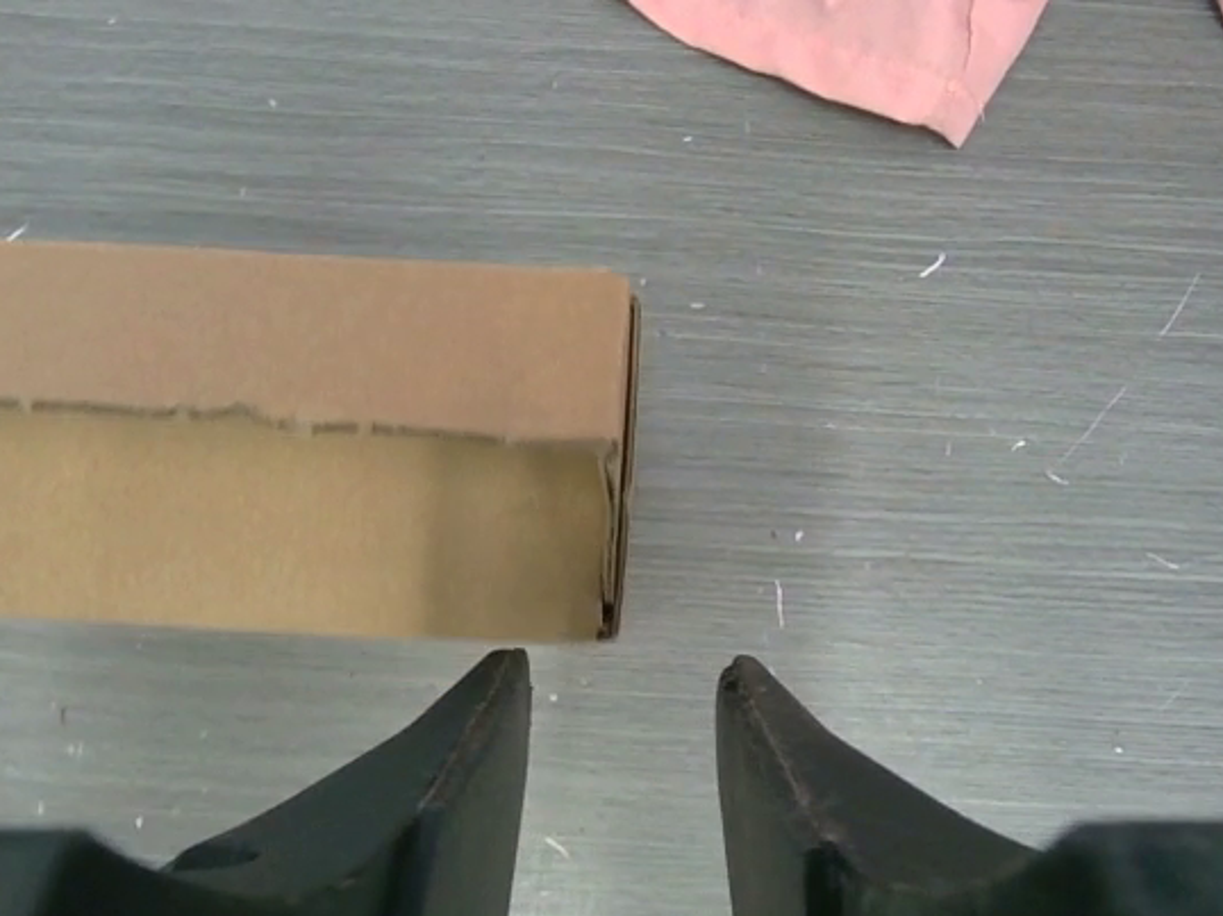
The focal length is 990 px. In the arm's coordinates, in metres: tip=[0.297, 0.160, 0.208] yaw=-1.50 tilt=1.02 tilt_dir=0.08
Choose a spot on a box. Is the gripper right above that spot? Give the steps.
Box: at (21, 430)
Going straight down, the gripper lands at: (629, 689)
Offset right in the image ≈ -0.097 m
Offset up in the image ≈ 0.039 m
Image right, in the arm's axes = (cos(yaw), sin(yaw)) = (cos(-1.50), sin(-1.50)) = (0.071, -0.997)
Image up, in the arm's axes = (-sin(yaw), cos(yaw)) = (0.997, 0.071)
Move = offset right × image right + offset up × image up = -0.097 × (0.071, -0.997) + 0.039 × (0.997, 0.071) = (0.032, 0.099) m
Goal = tip + move = (0.297, 0.160) + (0.032, 0.099) = (0.329, 0.259) m
Distance to move = √(0.032² + 0.099²) = 0.104 m
Lined up (within 0.02 m)? 0.104 ≥ 0.02, so no
